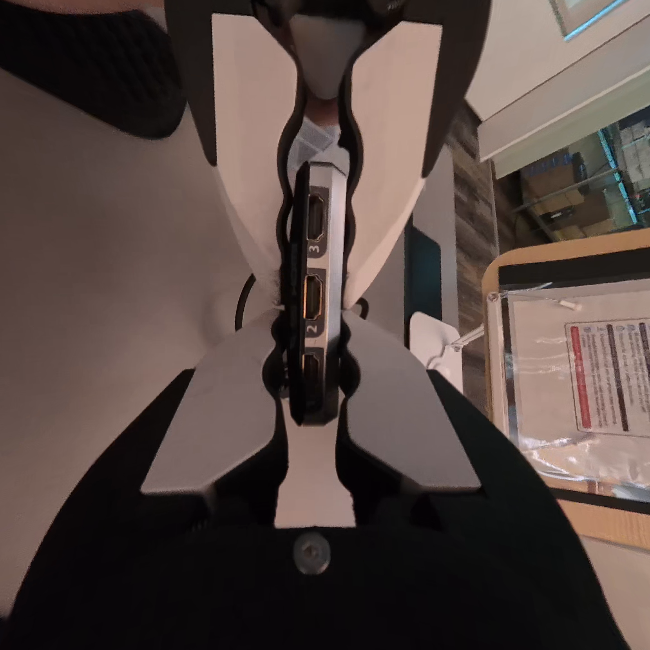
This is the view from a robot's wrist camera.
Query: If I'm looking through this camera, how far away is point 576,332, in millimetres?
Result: approx. 385 mm
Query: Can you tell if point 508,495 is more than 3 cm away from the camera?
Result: yes
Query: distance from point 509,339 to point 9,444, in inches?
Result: approx. 19.7 in
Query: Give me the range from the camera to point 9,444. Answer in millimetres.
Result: approx. 205 mm
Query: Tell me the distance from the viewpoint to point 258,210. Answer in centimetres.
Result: approx. 11.2 cm
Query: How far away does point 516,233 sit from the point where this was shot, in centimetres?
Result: approx. 339.7 cm
